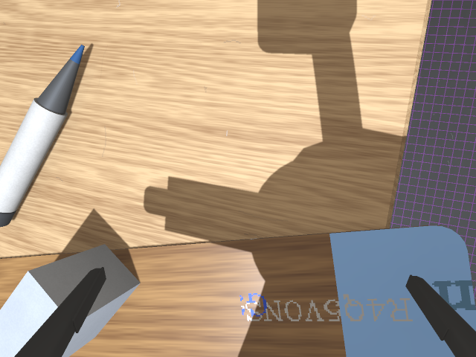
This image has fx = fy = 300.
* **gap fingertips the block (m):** 0.084
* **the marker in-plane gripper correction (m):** 0.113 to the left / 0.026 up
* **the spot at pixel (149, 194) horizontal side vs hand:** left
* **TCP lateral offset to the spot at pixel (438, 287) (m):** 0.073 to the right
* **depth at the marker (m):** 0.158
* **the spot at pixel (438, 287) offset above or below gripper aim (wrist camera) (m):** 0.015 down
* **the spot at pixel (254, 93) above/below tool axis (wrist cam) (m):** 0.051 up
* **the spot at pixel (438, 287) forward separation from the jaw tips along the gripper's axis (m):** 0.009
